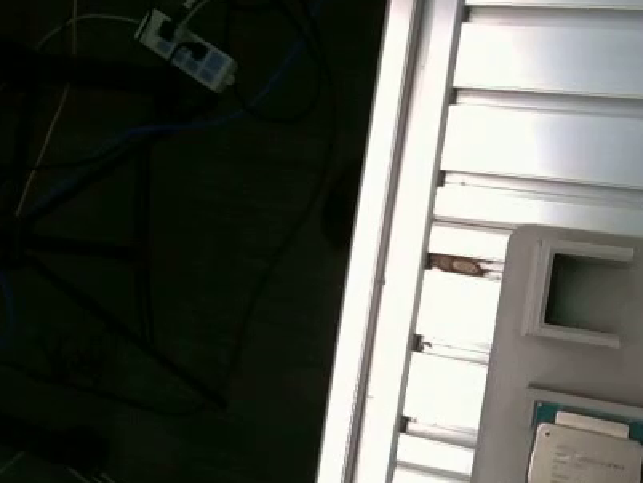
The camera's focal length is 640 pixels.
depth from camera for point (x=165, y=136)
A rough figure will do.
Point (x=165, y=136) sits 48 inches from the camera.

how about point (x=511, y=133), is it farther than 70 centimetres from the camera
no

